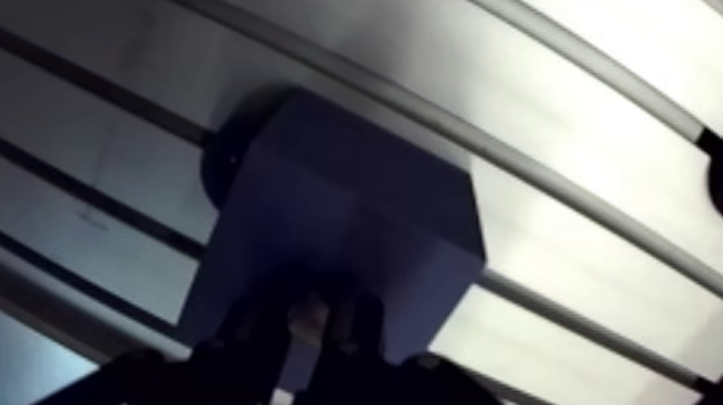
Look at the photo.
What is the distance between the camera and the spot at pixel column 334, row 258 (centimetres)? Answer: I'd say 17.3 cm.
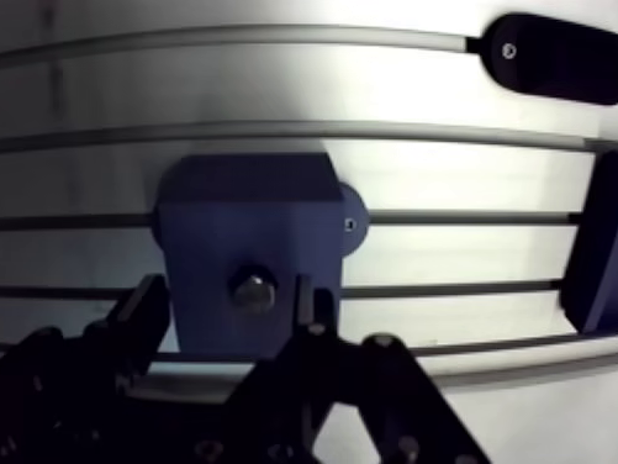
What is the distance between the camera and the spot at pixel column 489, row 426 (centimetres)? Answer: I'd say 33.8 cm.
